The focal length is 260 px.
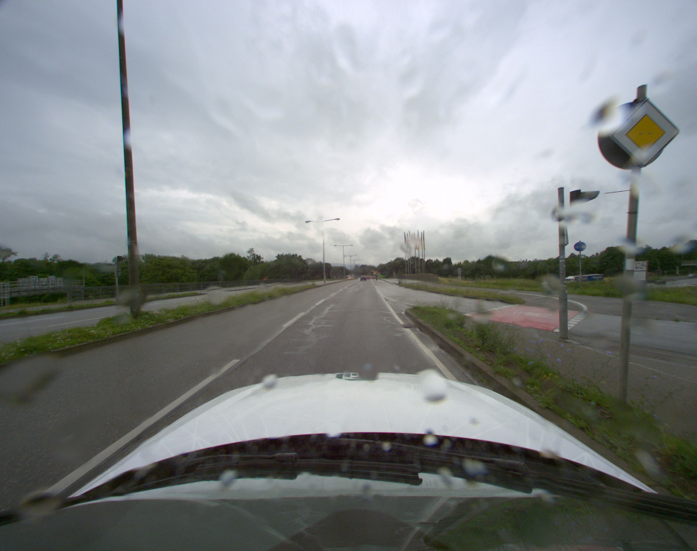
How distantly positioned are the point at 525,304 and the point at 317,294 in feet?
44.9

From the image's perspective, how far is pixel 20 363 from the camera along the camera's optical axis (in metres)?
4.42

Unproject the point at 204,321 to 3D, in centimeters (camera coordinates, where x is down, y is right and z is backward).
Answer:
(156, -495, -870)

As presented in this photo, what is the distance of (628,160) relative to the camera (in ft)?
7.75

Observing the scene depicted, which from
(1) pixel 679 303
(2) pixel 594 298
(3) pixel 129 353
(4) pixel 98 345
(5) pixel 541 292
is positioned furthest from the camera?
(5) pixel 541 292

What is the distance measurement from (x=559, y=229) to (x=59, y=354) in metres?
10.8

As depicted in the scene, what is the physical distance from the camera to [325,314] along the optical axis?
31.9ft

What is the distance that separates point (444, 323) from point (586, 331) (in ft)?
13.1

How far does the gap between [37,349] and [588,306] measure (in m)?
18.2

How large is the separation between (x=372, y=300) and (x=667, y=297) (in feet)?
47.2

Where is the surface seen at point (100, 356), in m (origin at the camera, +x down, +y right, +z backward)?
(1.50, -4.69, -4.84)

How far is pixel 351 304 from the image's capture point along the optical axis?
1315 cm

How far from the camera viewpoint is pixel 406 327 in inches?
289

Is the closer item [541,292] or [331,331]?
[331,331]

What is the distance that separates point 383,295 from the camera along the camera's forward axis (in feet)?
61.6

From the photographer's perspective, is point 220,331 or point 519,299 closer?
point 220,331

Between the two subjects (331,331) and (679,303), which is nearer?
(331,331)

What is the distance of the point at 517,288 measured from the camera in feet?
65.8

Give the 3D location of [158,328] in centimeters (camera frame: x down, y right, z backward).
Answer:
(153, -558, -746)

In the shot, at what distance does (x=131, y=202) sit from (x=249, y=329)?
510 cm

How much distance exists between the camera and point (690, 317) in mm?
9329

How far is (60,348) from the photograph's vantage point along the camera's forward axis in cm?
505

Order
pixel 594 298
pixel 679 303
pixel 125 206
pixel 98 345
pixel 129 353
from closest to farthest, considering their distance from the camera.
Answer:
1. pixel 129 353
2. pixel 98 345
3. pixel 125 206
4. pixel 679 303
5. pixel 594 298
